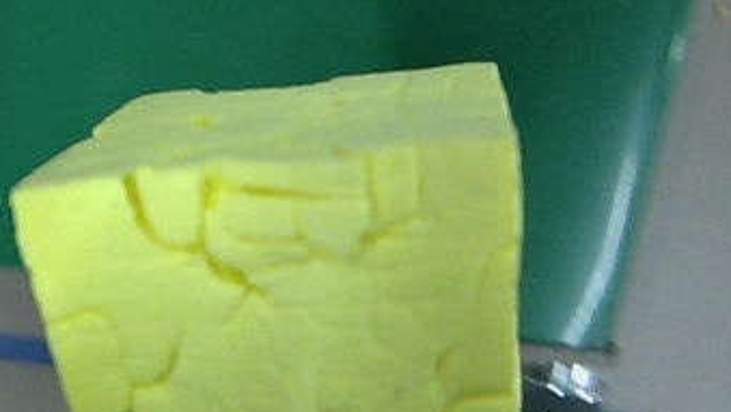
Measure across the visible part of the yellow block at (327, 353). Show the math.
Real size ≈ 5.6 cm
Opposite edges: (61, 380), (518, 335)
Apparent size = √((518 − 61)² + (380 − 335)²) = 459 px
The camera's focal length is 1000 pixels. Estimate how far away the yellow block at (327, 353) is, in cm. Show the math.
Depth = focal length × real size / apparent size = 1000 × 5.6 / 459 = 12.2 cm
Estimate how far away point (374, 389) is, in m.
0.119
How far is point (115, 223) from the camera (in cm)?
12.0
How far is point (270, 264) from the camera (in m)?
0.118
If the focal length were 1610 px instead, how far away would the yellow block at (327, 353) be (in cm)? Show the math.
Depth = focal length × real size / apparent size = 1610 × 5.6 / 459 = 19.6 cm
